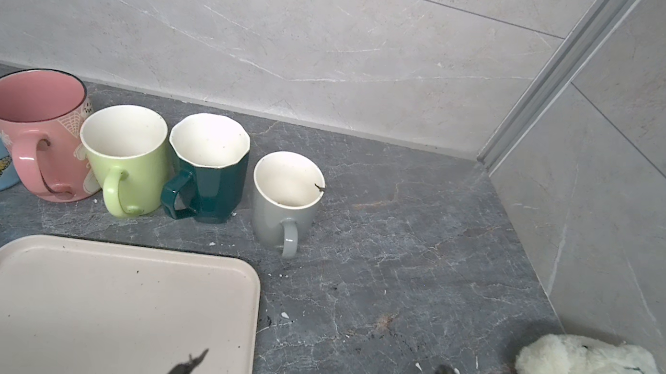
What's the mug located at 211,141's width?
2.9 inches
Could you work out the distance between the handle located at 291,231 and the beige tray located at 73,321?
8.9 inches
